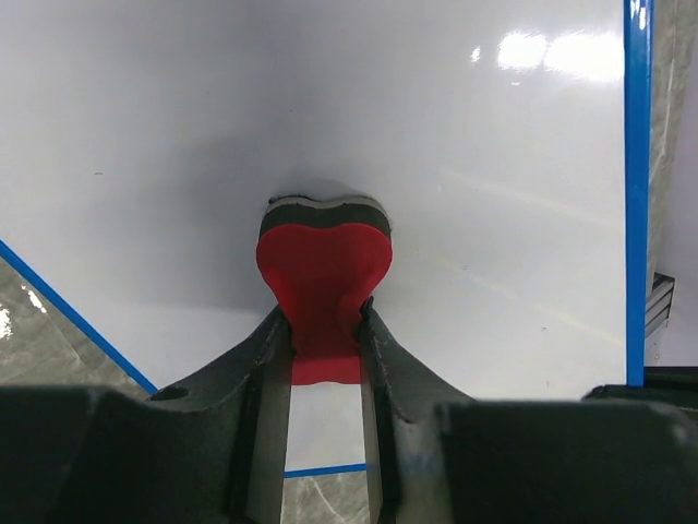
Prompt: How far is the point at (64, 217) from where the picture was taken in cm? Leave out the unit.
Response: 13.9

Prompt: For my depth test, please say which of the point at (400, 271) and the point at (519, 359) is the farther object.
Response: point at (519, 359)

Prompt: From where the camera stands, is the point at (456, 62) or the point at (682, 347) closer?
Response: point at (456, 62)

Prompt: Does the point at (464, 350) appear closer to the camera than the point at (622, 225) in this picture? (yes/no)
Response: no

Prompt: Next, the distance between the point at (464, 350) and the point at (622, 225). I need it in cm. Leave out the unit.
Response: 7.4

